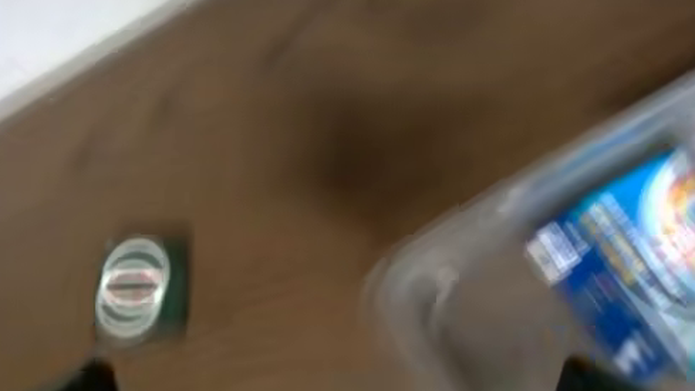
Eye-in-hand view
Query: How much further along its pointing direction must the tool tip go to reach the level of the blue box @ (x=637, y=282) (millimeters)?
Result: Around 134 millimeters forward.
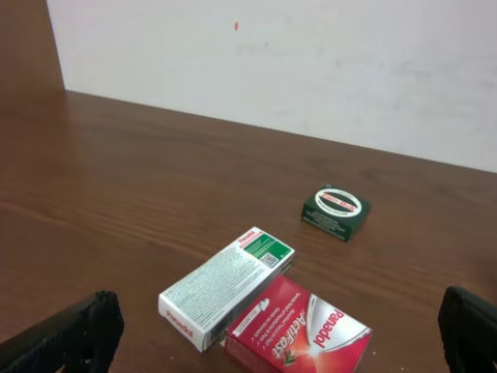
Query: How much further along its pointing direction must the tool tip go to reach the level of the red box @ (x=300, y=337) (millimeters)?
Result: Around 98 millimeters forward.
